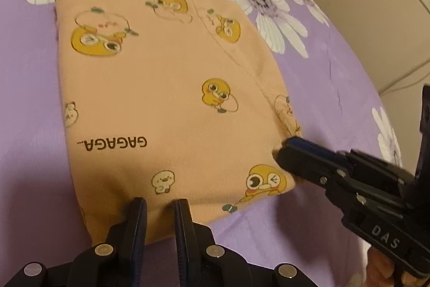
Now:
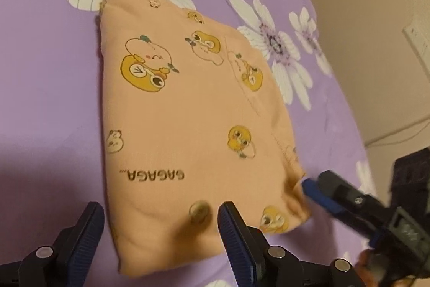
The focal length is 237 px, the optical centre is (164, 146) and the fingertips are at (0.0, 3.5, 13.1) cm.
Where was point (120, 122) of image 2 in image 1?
[73, 94]
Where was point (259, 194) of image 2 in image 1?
[244, 152]
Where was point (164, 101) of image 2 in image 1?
[122, 65]
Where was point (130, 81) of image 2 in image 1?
[81, 51]
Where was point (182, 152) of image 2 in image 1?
[147, 115]
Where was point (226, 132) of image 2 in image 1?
[199, 87]
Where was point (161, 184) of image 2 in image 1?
[122, 152]
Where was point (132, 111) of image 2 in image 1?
[84, 80]
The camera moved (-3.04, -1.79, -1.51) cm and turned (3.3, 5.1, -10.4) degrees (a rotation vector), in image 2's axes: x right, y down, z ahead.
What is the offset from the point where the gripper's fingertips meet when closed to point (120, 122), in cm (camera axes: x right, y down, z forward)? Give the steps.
Same point in image 1: (73, 94)
Lens distortion: small
Without the rotation = (73, 94) rotated by (-3.3, -5.1, 10.4) degrees = (59, 89)
Parallax in x = 59 − 120 = -61 px
Pixels from centre = 59 − 164 = -105 px
Depth = (focal length × move right − pixels from centre × move ahead) ÷ parallax = (237 × (-3.04) − (-105) × (-1.51)) ÷ (-61) = (-720.48 − 158.55) ÷ (-61) = -879.03 ÷ (-61) = 14.4 cm
Right of the camera = (x − centre x) × depth ÷ focal length = (120 − 164) × 14.4 ÷ 237 = -2.7 cm
Down from the camera = (y − centre y) × depth ÷ focal length = (122 − 146) × 14.4 ÷ 237 = -1.5 cm
From the fingertips = (right, down, depth) − fingertips = (-2.7, -1.5, 14.4) − (0.0, 3.5, 13.1) = (-2.7, -5.0, 1.3) cm
If I closed now, would that point be between the fingertips? no
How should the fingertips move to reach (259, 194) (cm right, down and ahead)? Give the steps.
Same point in image 1: (244, 152)
Lens distortion: too large to triangulate
Estimated depth ≈ 16.4 cm
Right of the camera ≈ 7.1 cm
Down from the camera ≈ 3.6 cm
From the fingertips = (right, down, depth) − fingertips = (7.1, 3.6, 16.4) − (0.0, 3.5, 13.1) = (7.1, 0.1, 3.3) cm
If I closed now, would that point be between the fingertips? no
